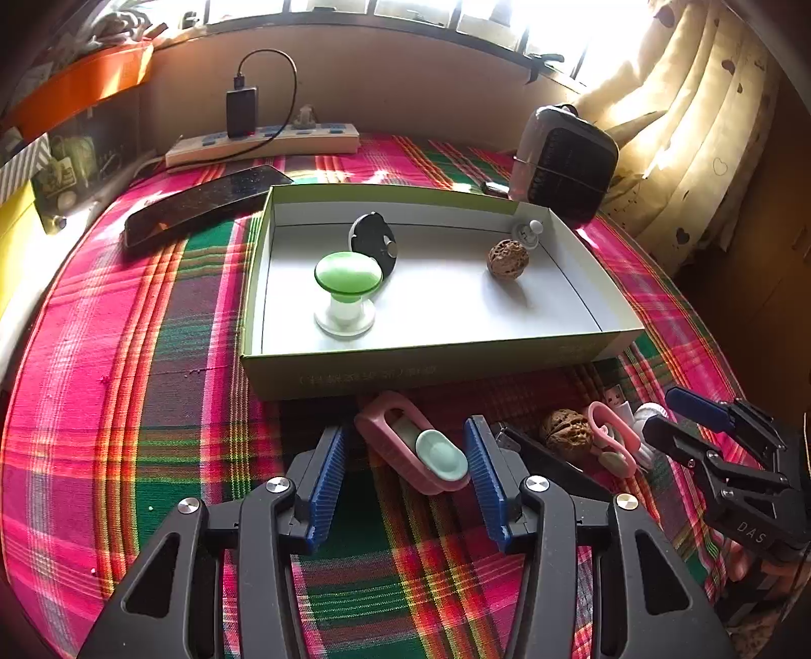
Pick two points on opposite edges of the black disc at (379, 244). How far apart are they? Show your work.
Actual size ≈ 3.3 cm
Edge pixels: (353, 222), (396, 259)
Size in pixels = √((396 - 353)² + (259 - 222)²) = 57 px
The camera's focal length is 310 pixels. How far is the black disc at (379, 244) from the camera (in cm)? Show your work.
Depth = focal length · actual size / size in pixels = 310 · 3.3 / 57 = 17.9 cm
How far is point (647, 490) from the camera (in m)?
0.135
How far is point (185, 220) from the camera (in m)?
0.186
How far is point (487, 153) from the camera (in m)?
0.476
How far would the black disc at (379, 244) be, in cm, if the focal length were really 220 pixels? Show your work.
Depth = focal length · actual size / size in pixels = 220 · 3.3 / 57 = 12.7 cm
